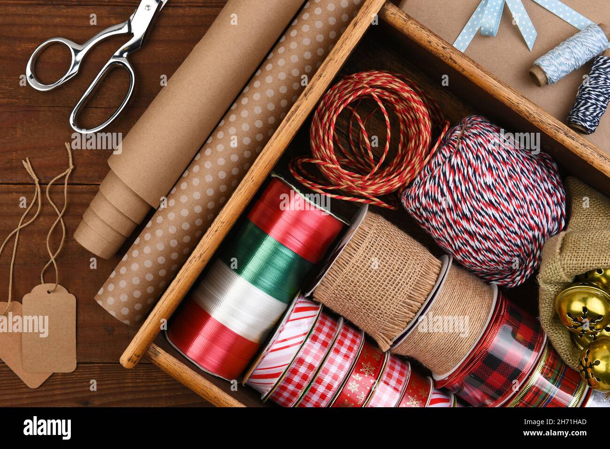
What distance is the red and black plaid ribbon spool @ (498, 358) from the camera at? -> 510 mm.
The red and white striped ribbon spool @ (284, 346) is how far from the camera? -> 504 mm.
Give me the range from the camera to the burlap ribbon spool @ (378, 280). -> 496 mm.
